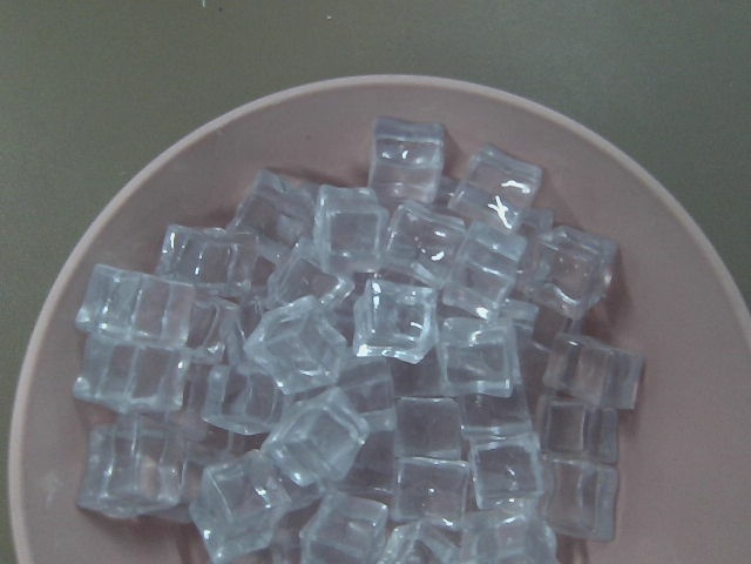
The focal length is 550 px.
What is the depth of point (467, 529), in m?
0.178
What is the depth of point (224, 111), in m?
0.278
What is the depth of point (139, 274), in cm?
16.5
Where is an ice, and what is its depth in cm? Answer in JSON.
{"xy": [345, 534], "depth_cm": 17.9}
